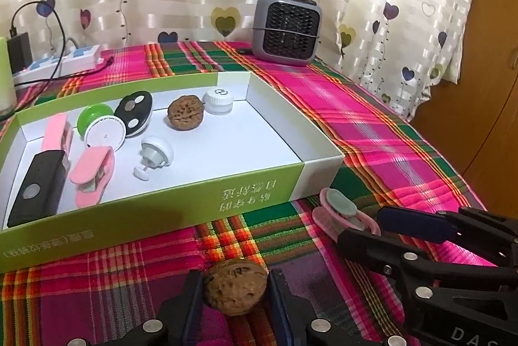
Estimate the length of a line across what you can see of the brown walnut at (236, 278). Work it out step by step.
True size ≈ 2.6 cm
Edge pixels: (236, 257), (236, 316)
Apparent size = 316 - 257 = 59 px
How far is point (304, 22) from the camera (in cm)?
33.0
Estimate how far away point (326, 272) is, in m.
0.141
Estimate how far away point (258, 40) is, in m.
0.356
